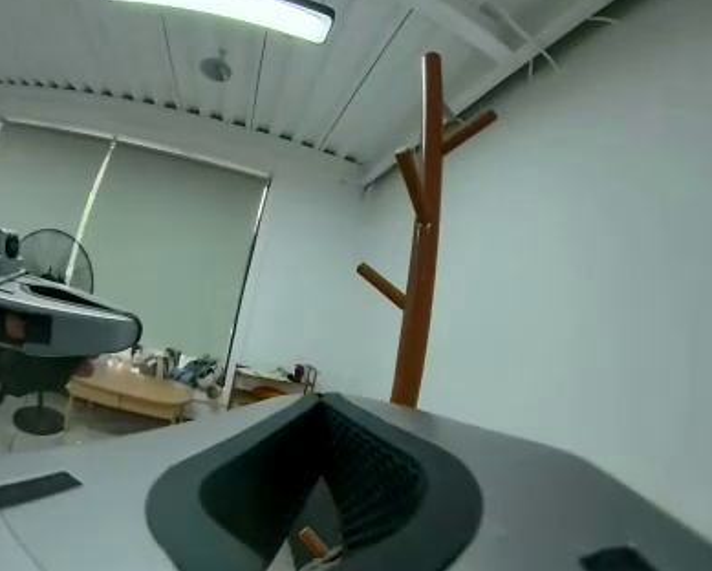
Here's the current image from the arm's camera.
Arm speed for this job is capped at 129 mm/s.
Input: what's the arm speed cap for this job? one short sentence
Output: The arm speed is capped at 129 mm/s.
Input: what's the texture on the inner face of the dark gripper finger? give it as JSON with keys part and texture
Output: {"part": "inner face of dark gripper finger", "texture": "ridged"}
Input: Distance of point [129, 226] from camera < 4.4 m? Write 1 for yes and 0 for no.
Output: 1
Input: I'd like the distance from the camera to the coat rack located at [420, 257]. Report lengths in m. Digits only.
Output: 0.33
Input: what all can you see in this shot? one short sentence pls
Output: A brown wooden stand with pegs, a fan, a light wood table with clutter, window blinds, a ceiling light and grey gripper parts.
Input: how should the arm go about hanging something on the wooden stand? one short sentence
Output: Lower the item gently over one of the angled pegs and avoid pushing sideways, so the stand doesn't tip.
